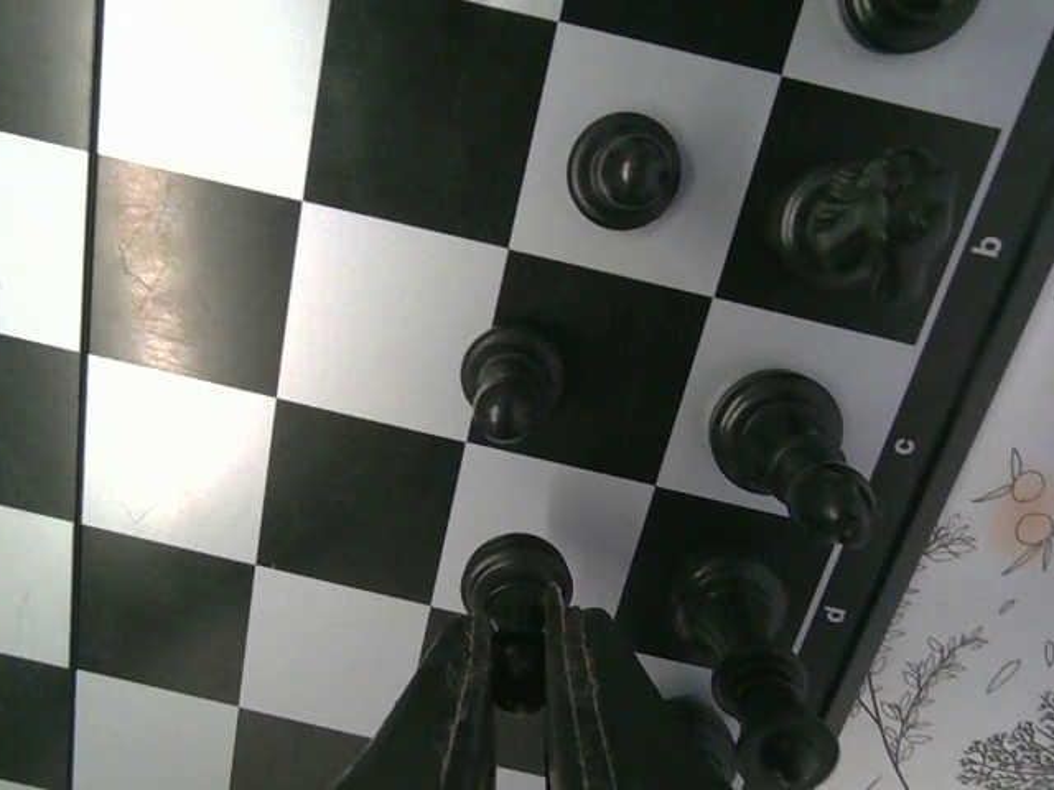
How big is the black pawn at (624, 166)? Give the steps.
Real size: about 1.6 cm
Opposite edges: (624, 112), (624, 229)
Apparent size = 229 - 112 = 117 px
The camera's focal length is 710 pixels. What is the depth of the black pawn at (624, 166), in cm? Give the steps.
Distance from the camera = focal length * real size / apparent size = 710 * 1.6 / 117 = 9.7 cm
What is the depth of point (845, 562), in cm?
11.7
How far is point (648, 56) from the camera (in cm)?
9.7
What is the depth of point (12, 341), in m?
0.114
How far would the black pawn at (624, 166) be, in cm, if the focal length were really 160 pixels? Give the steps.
Distance from the camera = focal length * real size / apparent size = 160 * 1.6 / 117 = 2.2 cm
